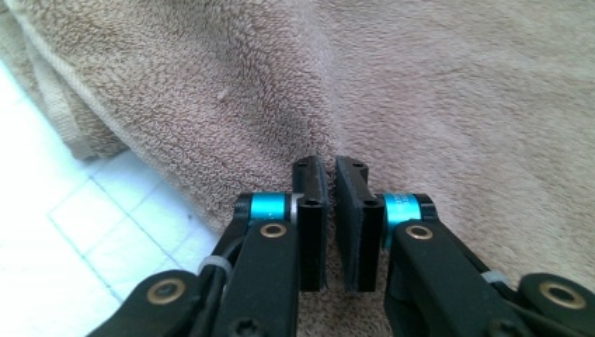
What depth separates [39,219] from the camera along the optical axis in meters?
0.11

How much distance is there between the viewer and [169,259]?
0.11 m

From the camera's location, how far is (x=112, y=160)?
122mm

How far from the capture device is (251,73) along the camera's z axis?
0.12 m

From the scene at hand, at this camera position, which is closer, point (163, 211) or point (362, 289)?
point (362, 289)

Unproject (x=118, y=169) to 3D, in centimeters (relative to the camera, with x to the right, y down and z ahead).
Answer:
(-7.2, 0.0, 12.2)

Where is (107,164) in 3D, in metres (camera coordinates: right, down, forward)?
(-0.077, -0.001, 0.123)

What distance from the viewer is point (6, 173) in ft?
0.40

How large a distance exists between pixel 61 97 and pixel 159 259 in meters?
0.07

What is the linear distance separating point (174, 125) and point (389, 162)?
3.11 inches

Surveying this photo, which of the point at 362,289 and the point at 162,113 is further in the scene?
the point at 162,113

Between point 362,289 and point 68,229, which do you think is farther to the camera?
point 68,229

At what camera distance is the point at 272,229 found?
0.07 meters

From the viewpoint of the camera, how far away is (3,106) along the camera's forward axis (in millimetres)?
135

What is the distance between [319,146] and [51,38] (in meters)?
0.11

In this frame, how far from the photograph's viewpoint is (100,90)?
11.1 centimetres

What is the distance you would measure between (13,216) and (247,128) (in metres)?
0.10
